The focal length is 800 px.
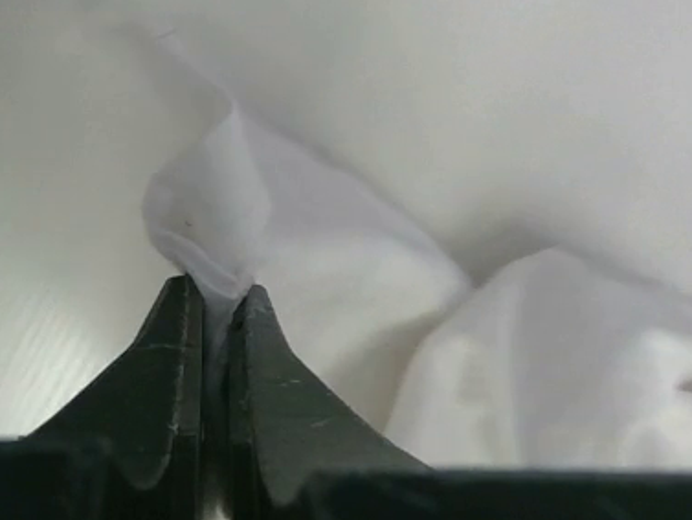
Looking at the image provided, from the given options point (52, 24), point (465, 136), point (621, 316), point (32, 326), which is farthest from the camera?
point (621, 316)

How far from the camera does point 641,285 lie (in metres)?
0.370

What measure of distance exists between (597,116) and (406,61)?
0.095 meters

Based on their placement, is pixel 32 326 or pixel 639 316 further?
pixel 639 316

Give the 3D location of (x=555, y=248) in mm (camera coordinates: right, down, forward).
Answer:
(82, -5, 336)

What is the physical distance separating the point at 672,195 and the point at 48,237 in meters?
0.268

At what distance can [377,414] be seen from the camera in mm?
307

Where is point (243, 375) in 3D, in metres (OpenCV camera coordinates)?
(-0.013, 0.014, 0.099)

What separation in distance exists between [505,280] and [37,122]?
186mm

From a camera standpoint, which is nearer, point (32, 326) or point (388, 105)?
point (32, 326)

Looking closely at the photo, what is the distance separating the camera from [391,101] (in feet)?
0.914

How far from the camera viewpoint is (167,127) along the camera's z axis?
23.8 centimetres

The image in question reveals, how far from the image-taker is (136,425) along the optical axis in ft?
0.267

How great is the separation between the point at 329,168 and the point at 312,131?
0.014 metres

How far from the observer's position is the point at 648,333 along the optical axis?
356 mm

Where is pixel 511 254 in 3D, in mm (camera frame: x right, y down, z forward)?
(63, -3, 327)

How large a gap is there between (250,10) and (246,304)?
14.1 cm

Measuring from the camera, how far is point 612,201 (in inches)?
13.73

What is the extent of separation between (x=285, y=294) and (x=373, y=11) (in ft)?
0.327

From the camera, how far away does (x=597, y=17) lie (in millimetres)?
318

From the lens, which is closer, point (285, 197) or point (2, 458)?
point (2, 458)

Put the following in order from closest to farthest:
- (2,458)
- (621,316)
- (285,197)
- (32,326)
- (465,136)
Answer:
(2,458) → (32,326) → (285,197) → (465,136) → (621,316)

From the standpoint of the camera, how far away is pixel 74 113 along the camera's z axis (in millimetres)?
222
